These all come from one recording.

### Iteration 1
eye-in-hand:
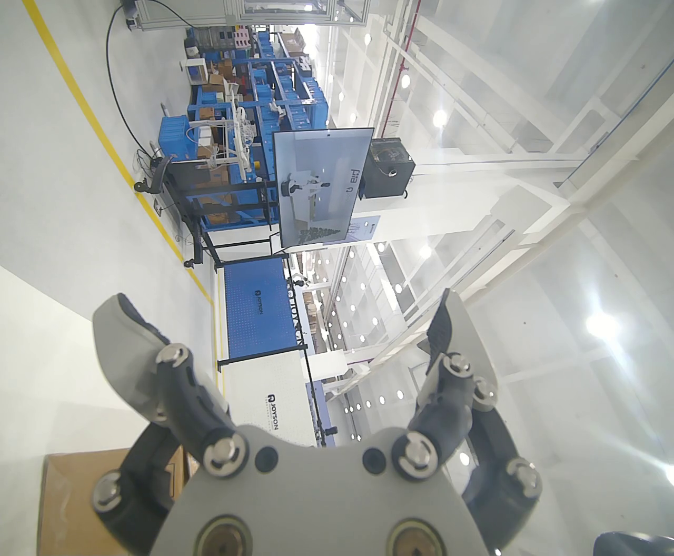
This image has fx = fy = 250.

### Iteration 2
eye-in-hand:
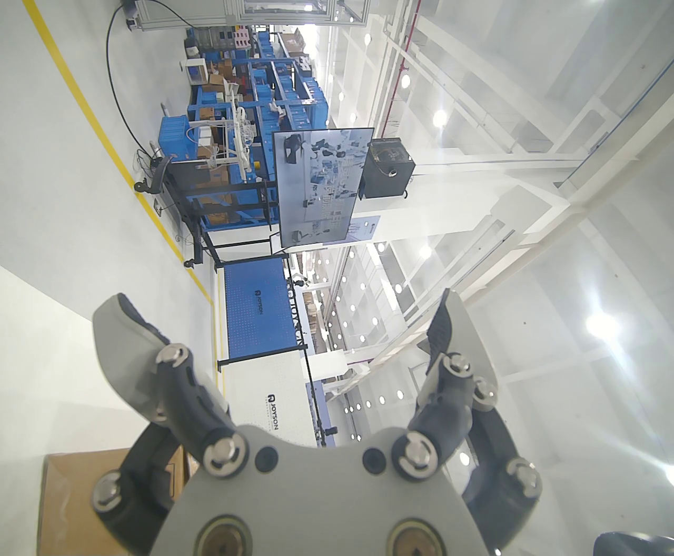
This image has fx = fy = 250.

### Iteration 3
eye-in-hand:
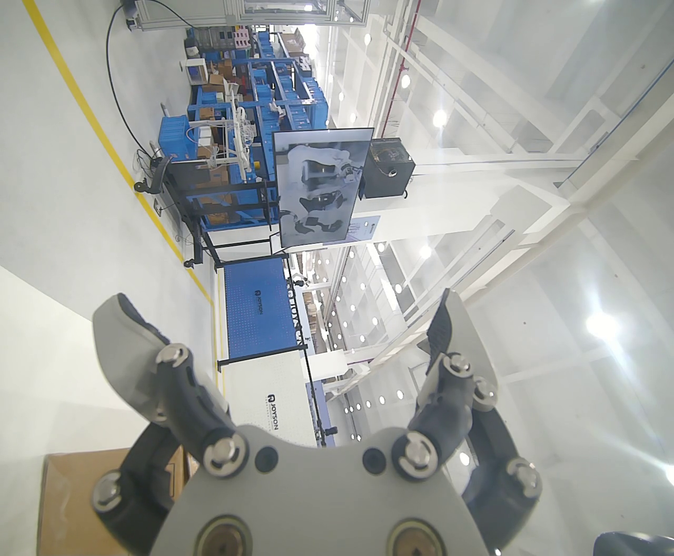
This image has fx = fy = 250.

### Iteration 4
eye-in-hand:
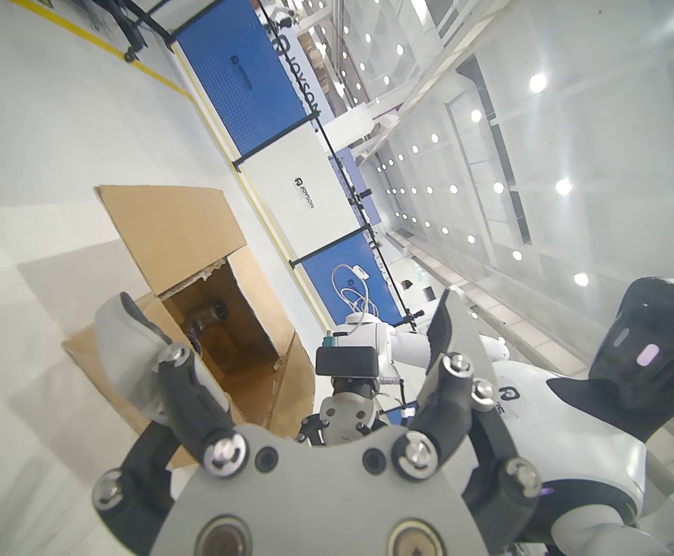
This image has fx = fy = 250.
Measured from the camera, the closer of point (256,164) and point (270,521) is point (270,521).
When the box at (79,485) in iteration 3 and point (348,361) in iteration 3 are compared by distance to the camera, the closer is the box at (79,485) in iteration 3.
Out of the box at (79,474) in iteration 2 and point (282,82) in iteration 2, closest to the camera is the box at (79,474) in iteration 2.
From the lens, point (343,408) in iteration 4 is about 0.32 m away.
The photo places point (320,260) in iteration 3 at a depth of 7.16 m.
